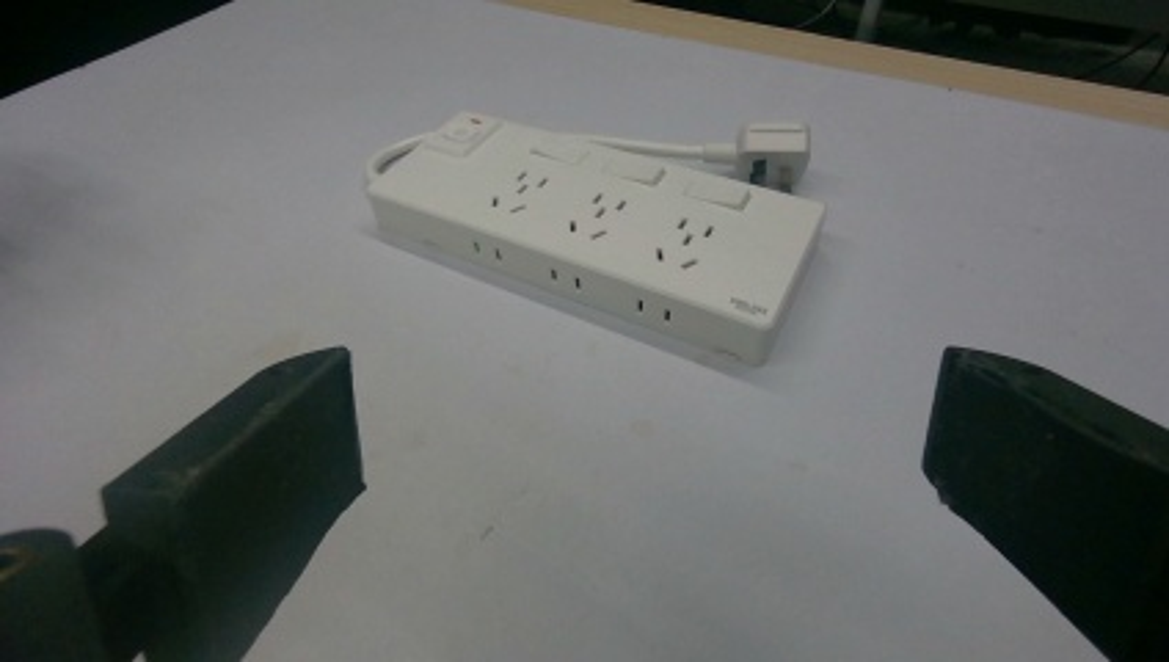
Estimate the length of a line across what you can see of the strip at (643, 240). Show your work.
True span ≈ 21.7 cm
Edge pixels: (382, 232), (814, 246)
Span in the image = sqrt((814 - 382)^2 + (246 - 232)^2) = 432 px
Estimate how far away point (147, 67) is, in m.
0.48
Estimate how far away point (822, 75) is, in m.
0.40
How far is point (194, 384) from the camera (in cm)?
26.0
